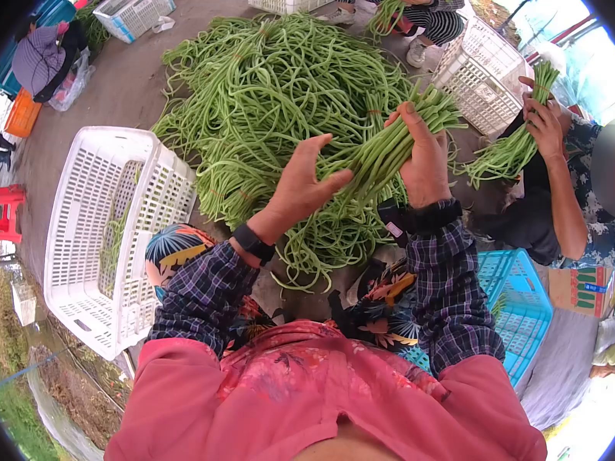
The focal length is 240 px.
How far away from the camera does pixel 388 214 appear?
1.017ft

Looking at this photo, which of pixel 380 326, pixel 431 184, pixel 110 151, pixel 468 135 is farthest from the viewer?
pixel 468 135

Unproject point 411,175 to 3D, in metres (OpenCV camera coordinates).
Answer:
(0.132, -0.071, 0.275)

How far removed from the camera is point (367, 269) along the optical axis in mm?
744

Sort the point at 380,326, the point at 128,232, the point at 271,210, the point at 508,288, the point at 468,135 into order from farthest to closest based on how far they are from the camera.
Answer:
the point at 468,135 → the point at 508,288 → the point at 128,232 → the point at 380,326 → the point at 271,210

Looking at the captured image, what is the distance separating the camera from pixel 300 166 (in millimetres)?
301

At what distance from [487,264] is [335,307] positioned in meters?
0.532

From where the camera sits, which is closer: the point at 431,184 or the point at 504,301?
the point at 431,184

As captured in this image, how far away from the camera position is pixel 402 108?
0.763 feet

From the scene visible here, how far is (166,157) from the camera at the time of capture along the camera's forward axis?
53.1cm

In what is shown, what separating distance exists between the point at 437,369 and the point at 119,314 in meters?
0.681

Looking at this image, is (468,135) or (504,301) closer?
(504,301)

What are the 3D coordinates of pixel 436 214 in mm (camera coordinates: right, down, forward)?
(156, -21, 255)

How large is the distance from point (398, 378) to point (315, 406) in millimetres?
96

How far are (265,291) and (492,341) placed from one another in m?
0.655

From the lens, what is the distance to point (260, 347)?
1.239 ft

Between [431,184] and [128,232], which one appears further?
[128,232]

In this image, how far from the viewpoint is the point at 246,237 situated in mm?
287

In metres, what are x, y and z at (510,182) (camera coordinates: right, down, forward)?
(0.962, -0.241, 0.795)

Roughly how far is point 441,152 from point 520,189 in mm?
1209

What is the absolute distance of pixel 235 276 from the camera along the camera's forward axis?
0.917 feet

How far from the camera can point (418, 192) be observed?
10.69 inches

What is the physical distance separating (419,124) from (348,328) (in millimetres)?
383
